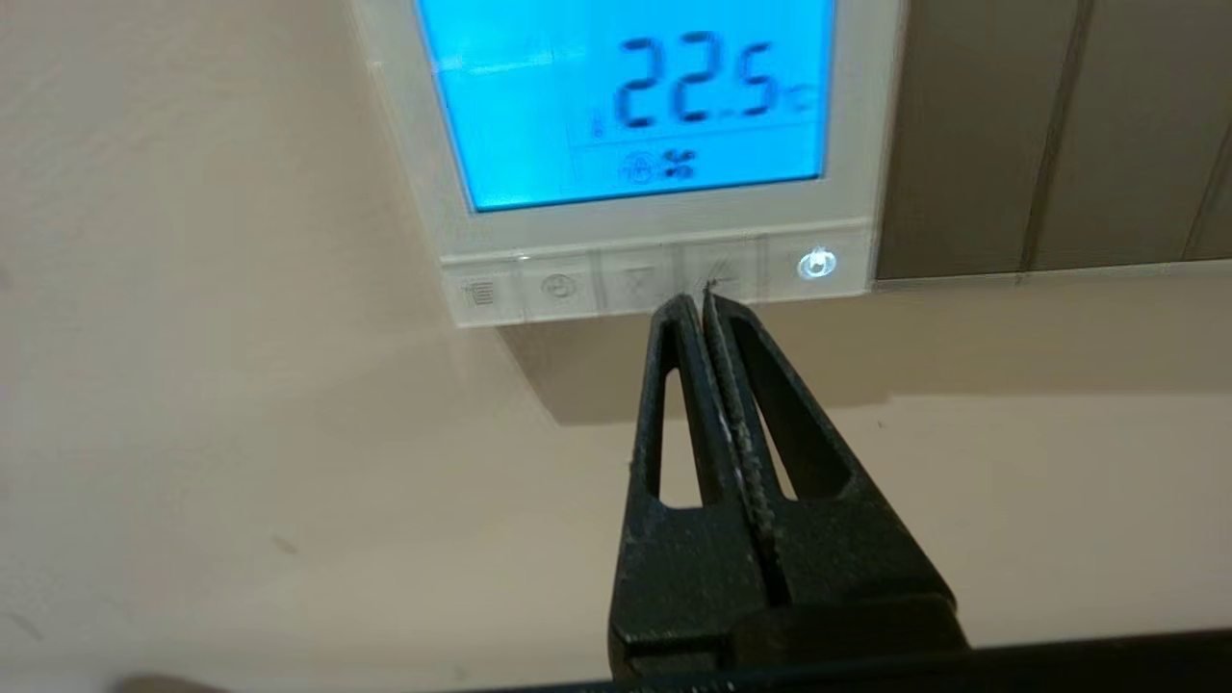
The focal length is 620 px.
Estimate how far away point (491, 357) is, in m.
0.164
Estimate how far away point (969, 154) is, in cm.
11.3
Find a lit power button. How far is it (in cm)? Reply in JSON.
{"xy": [817, 265], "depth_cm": 12.3}
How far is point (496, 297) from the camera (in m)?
0.131
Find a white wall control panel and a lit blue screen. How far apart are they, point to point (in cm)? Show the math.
White wall control panel: pixel (866, 124), depth: about 10.8 cm
Lit blue screen: pixel (626, 95), depth: about 10.7 cm
Offset across the image: about 4.2 cm
Depth offset = 10.8 - 10.7 = 0.1 cm
Straight-line distance = sqrt(offset across the image^2 + depth offset^2) = sqrt(4.2^2 + 0.1^2) = 4.2 cm
